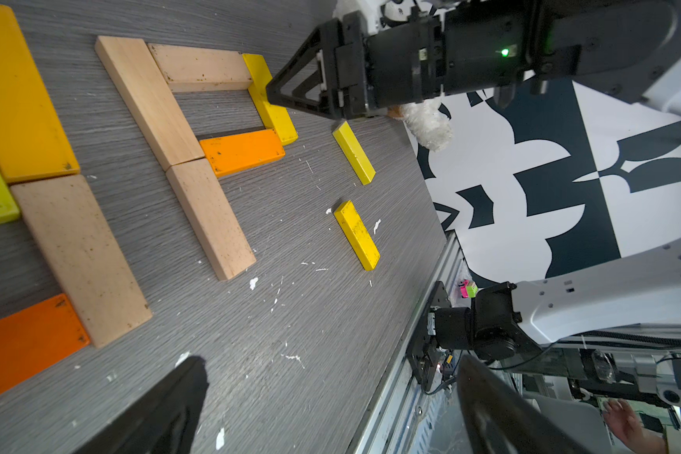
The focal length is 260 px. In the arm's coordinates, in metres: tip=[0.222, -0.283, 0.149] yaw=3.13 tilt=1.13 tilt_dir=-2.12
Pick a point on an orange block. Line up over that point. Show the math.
Orange block: at (34, 334)
Going straight down, the gripper lands at: (182, 361)
Gap right in the picture ≈ -0.076 m
Gap up in the picture ≈ 0.014 m
Picture right, in the arm's axes = (cos(yaw), sin(yaw)) = (cos(3.13), sin(3.13)) = (-1.000, 0.012)
Picture up, in the arm's axes = (-sin(yaw), cos(yaw)) = (-0.012, -1.000)
Move = gap right × picture right + gap up × picture up = -0.076 × (-1.000, 0.012) + 0.014 × (-0.012, -1.000) = (0.076, -0.015) m
Goal = tip + move = (0.222, -0.283) + (0.076, -0.015) = (0.298, -0.298) m
Distance to move = √(0.076² + (-0.015)²) = 0.077 m
Lined up to begin with (within 0.02 m)? 0.077 ≥ 0.02, so no
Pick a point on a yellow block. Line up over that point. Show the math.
Yellow block: at (275, 117)
Going straight down, the gripper lands at: (182, 361)
Gap right in the picture ≈ 0.040 m
Gap up in the picture ≈ 0.222 m
Picture right, in the arm's axes = (cos(yaw), sin(yaw)) = (cos(3.13), sin(3.13)) = (-1.000, 0.012)
Picture up, in the arm's axes = (-sin(yaw), cos(yaw)) = (-0.012, -1.000)
Move = gap right × picture right + gap up × picture up = 0.040 × (-1.000, 0.012) + 0.222 × (-0.012, -1.000) = (-0.043, -0.222) m
Goal = tip + move = (0.222, -0.283) + (-0.043, -0.222) = (0.179, -0.505) m
Distance to move = √((-0.043)² + (-0.222)²) = 0.226 m
Lined up to begin with (within 0.02 m)? 0.226 ≥ 0.02, so no
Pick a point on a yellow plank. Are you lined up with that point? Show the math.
Yellow plank: at (358, 235)
Going straight down, the gripper lands at: (182, 361)
Gap right in the picture ≈ 0.186 m
Gap up in the picture ≈ 0.136 m
Picture right, in the arm's axes = (cos(yaw), sin(yaw)) = (cos(3.13), sin(3.13)) = (-1.000, 0.012)
Picture up, in the arm's axes = (-sin(yaw), cos(yaw)) = (-0.012, -1.000)
Move = gap right × picture right + gap up × picture up = 0.186 × (-1.000, 0.012) + 0.136 × (-0.012, -1.000) = (-0.188, -0.134) m
Goal = tip + move = (0.222, -0.283) + (-0.188, -0.134) = (0.034, -0.417) m
Distance to move = √((-0.188)² + (-0.134)²) = 0.231 m
Lined up (within 0.02 m)? 0.231 ≥ 0.02, so no
